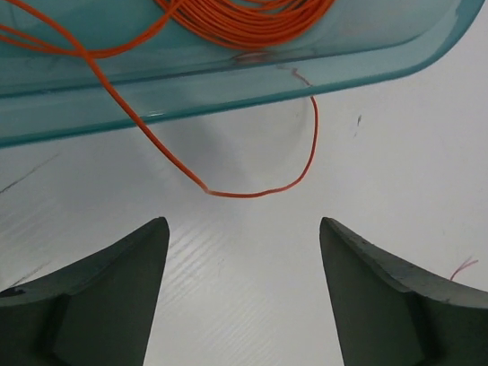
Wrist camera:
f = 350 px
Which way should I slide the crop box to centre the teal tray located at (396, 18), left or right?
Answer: right
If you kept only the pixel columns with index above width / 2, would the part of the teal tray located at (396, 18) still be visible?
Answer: yes
